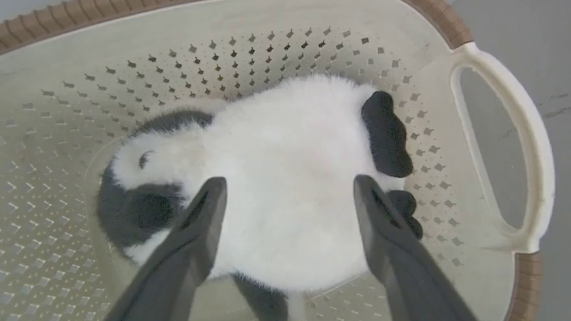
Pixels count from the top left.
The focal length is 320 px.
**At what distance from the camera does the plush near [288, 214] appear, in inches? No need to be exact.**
Somewhere near 8 in.

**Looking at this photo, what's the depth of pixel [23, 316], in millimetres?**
I'd say 181 mm.

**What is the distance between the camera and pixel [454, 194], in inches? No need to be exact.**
It's about 8 in away.

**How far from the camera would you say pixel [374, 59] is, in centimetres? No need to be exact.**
Roughly 25 cm.

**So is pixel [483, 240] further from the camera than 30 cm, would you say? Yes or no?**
No

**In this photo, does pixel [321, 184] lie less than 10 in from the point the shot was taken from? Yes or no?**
Yes

